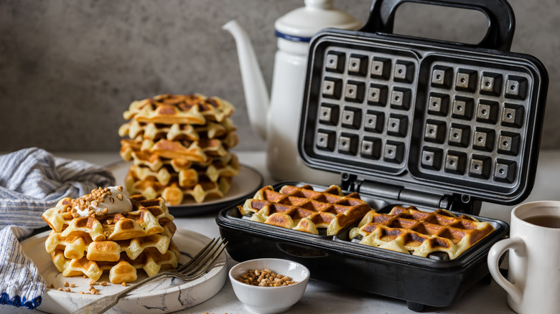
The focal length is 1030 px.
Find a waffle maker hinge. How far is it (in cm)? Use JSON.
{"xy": [411, 196], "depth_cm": 97.4}
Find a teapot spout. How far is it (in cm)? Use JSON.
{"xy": [250, 79], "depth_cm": 115.3}
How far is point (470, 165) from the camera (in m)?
0.947
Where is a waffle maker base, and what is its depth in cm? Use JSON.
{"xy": [362, 257], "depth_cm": 83.0}
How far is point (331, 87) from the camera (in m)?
1.003
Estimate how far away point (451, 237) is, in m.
0.865
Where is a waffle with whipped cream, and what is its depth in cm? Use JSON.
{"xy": [111, 235], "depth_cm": 85.6}
